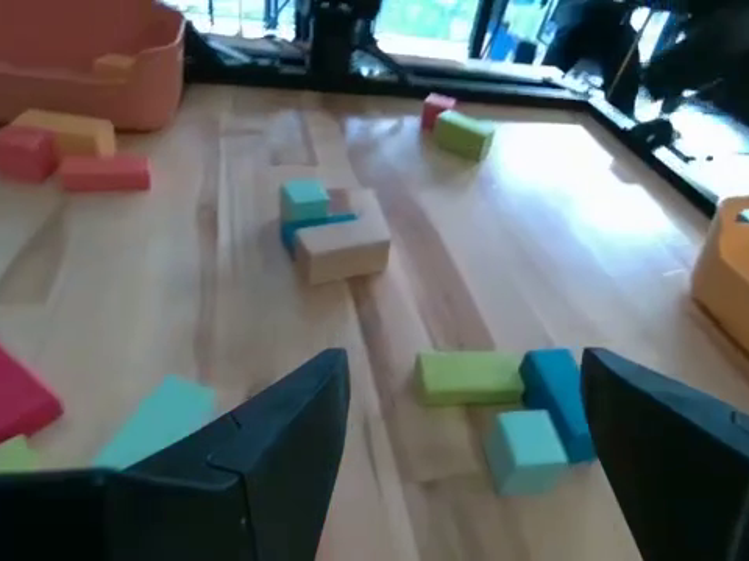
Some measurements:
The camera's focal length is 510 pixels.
(1) Suppose a light puff of air blows the small teal cube-shaped block near (526, 454) slightly toward the camera's left. Do the small teal cube-shaped block near (526, 454) and the tan block near (86, 133) end up closer together or further apart?
A) closer together
B) further apart
Solution: A
(2) Suppose a coordinate system puts the tan block near (86, 133) at a lower x than the small teal cube-shaped block near (526, 454). Toward which image side, left or right, does x increase?
A) right
B) left
Solution: A
(3) From the viewpoint of someone looking back toward the camera, is the red block near (5, 404) on their right or left?
A) left
B) right
Solution: B
(4) Working up from the photo's lower edge, would the small teal cube-shaped block near (526, 454) be met sooner than the tan block near (86, 133)?
A) yes
B) no
Solution: A
